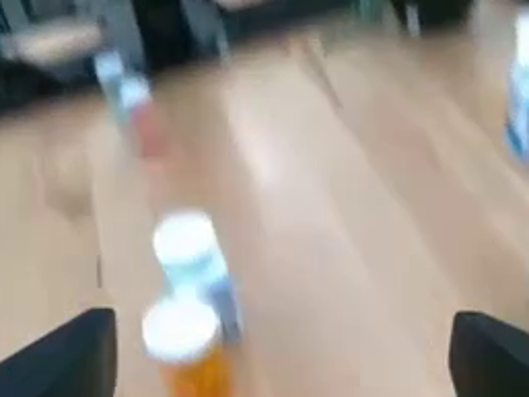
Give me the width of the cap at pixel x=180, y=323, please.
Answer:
From the image, the width of the cap at pixel x=180, y=323 is estimated at 4.5 cm.
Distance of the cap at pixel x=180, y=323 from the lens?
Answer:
The distance between the lens and the cap at pixel x=180, y=323 is 39.0 cm.
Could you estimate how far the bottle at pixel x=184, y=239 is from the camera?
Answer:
The distance from the camera to the bottle at pixel x=184, y=239 is 41.5 cm.
